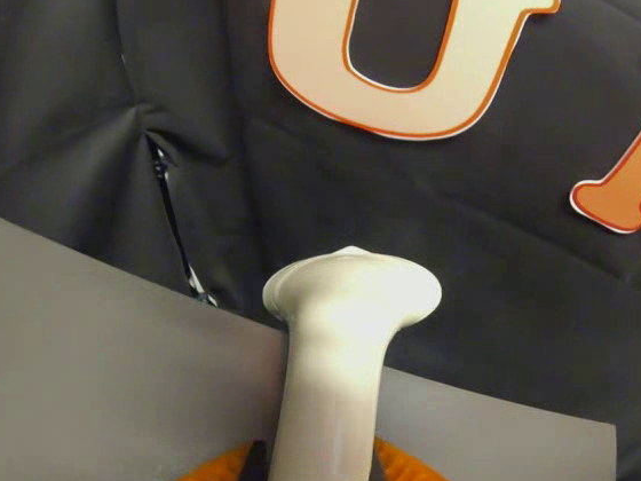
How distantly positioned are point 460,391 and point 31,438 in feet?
0.752

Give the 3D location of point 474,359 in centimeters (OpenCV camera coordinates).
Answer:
(31.8, 26.5, 68.1)

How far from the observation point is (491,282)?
21.37 inches

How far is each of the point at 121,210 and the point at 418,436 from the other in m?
0.647

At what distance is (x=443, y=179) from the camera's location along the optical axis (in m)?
0.460

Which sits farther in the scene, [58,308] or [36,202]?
[36,202]

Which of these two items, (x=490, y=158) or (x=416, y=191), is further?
(x=416, y=191)

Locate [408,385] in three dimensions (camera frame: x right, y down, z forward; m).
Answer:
(0.048, 0.087, 0.181)

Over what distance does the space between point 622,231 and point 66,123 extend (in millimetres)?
799

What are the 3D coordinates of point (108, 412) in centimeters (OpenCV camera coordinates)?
(-9.9, 8.8, 13.5)

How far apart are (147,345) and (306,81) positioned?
1.295 feet

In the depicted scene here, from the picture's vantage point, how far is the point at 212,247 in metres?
0.778

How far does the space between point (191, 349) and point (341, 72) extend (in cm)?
38.0

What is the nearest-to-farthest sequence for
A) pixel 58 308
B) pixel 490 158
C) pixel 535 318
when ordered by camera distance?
pixel 58 308 → pixel 490 158 → pixel 535 318

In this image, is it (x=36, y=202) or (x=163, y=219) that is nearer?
(x=36, y=202)

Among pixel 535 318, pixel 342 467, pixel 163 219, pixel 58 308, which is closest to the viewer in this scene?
pixel 342 467

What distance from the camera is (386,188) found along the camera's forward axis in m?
0.508

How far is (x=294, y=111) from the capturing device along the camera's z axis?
48.1 cm

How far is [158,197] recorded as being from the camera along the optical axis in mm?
681

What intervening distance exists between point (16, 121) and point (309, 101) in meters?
0.407

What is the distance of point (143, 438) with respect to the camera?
0.424ft

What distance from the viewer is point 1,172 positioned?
1.230 feet

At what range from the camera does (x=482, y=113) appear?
0.381 metres
